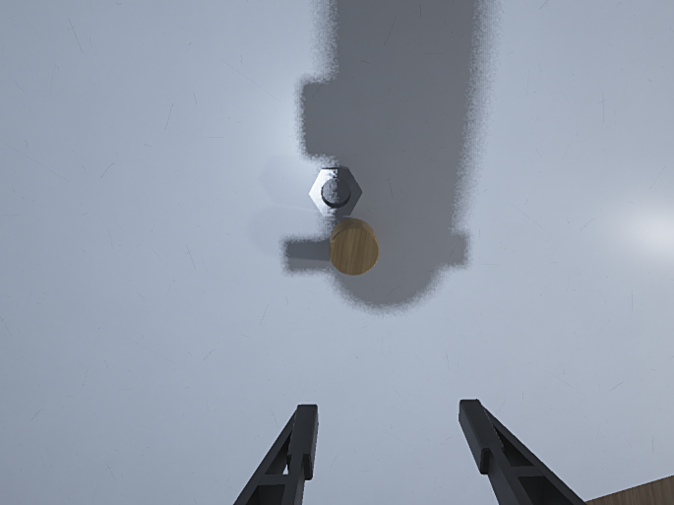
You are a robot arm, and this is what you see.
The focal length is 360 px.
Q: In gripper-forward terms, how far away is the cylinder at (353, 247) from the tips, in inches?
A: 7.5 in
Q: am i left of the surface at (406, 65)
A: yes
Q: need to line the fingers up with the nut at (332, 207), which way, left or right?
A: left
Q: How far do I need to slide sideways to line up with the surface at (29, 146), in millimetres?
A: left by 276 mm
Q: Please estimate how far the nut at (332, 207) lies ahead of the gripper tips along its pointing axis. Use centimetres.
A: 20.1 cm
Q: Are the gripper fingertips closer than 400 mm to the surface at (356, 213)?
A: yes
